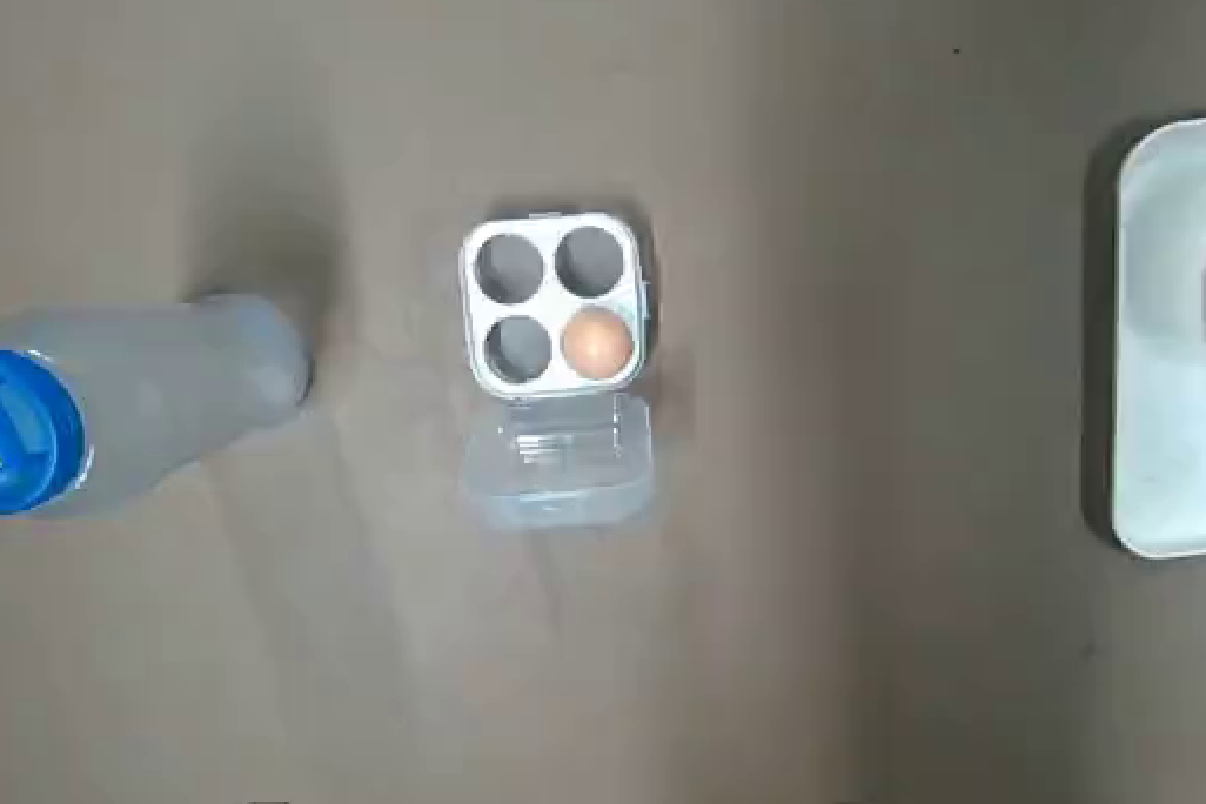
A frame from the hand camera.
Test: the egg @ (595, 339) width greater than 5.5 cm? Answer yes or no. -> No
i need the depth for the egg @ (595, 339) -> 52.3 cm
